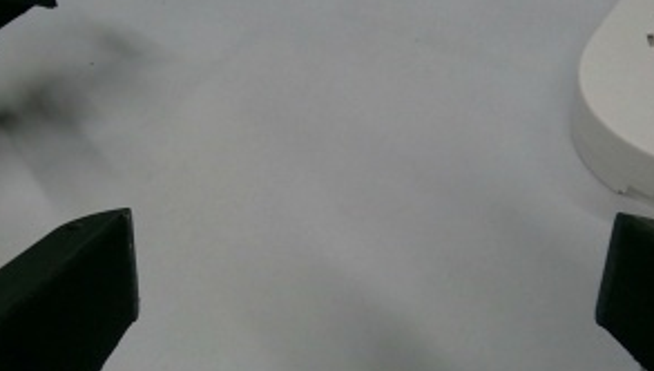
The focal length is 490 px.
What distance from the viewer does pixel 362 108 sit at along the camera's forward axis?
0.834ft

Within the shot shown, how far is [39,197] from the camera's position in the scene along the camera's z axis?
296 mm

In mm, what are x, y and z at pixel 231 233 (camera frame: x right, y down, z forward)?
(-46, 23, 232)

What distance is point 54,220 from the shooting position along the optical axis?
0.915 feet

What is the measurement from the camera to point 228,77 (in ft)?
1.014

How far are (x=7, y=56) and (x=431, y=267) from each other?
1.441ft

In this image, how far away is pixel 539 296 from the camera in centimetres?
17.1

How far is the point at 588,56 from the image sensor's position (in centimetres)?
19.0

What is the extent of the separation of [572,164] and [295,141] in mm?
130

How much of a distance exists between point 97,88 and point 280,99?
0.162 m

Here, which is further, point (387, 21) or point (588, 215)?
point (387, 21)

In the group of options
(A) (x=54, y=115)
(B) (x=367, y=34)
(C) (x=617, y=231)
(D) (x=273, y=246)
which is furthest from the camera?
(A) (x=54, y=115)

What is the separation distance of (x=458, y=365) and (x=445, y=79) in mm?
142

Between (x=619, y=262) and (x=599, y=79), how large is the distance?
11.7 cm

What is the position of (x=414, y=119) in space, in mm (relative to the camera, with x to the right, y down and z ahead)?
(42, -32, 238)

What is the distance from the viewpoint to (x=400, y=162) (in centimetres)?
22.5

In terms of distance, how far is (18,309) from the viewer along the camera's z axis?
60 millimetres

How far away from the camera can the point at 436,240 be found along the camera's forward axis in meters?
0.196

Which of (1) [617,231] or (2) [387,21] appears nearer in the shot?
(1) [617,231]

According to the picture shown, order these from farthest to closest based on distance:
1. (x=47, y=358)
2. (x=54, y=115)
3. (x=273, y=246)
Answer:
(x=54, y=115) > (x=273, y=246) > (x=47, y=358)

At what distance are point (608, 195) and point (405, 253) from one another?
79mm

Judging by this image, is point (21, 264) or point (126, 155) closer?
point (21, 264)

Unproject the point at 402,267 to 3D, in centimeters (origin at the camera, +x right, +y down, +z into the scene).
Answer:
(3.0, 3.2, 19.4)
